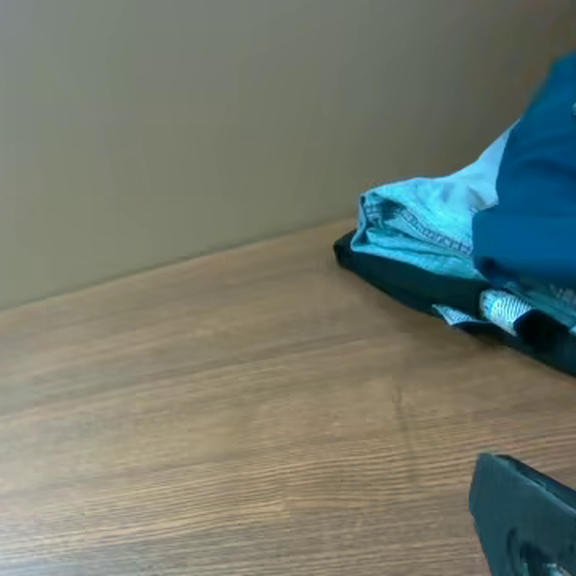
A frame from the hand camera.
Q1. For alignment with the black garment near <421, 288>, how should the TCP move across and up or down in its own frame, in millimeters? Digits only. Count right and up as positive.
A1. [+138, -91]

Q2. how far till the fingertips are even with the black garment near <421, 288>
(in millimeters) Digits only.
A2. 281

